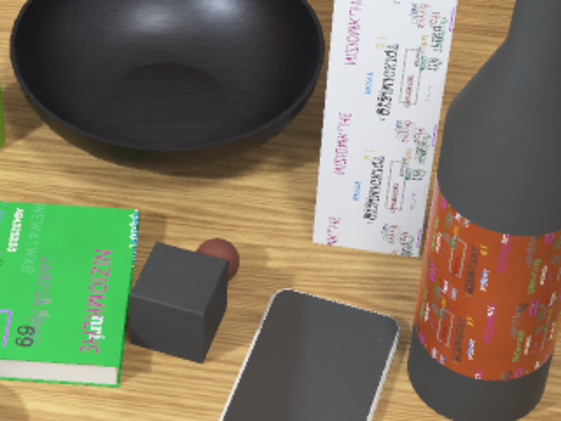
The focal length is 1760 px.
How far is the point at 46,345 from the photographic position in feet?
3.168

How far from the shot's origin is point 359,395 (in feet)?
3.174

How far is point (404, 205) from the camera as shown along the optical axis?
1.022 metres

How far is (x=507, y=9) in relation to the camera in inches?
47.94

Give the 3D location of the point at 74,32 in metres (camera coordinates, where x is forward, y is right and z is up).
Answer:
(1.146, -0.135, 0.117)

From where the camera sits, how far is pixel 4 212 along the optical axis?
3.392 ft

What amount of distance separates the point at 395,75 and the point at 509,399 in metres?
0.182

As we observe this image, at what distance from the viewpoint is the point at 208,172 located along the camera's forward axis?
109.3 centimetres

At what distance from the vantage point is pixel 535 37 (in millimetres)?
802

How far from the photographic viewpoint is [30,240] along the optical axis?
1.019 metres

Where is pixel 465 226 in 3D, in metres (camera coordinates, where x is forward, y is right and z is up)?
(0.870, 0.090, -0.007)

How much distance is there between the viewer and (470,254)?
0.879 meters

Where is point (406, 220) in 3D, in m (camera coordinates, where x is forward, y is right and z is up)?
(1.031, 0.073, -0.006)
